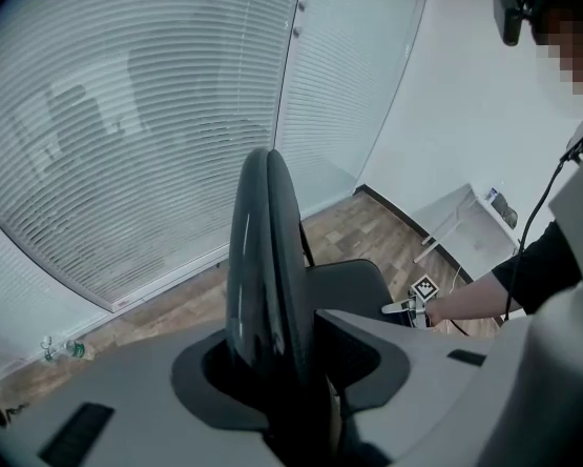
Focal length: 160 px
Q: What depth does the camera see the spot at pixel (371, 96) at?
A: The distance between the lens and the spot at pixel (371, 96) is 2.7ft.
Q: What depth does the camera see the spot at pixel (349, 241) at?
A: The distance between the lens and the spot at pixel (349, 241) is 4.2ft.
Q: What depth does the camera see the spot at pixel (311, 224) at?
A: The distance between the lens and the spot at pixel (311, 224) is 4.3ft.
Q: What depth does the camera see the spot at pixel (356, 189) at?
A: The distance between the lens and the spot at pixel (356, 189) is 5.9ft.
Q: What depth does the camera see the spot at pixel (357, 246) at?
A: The distance between the lens and the spot at pixel (357, 246) is 4.2ft.
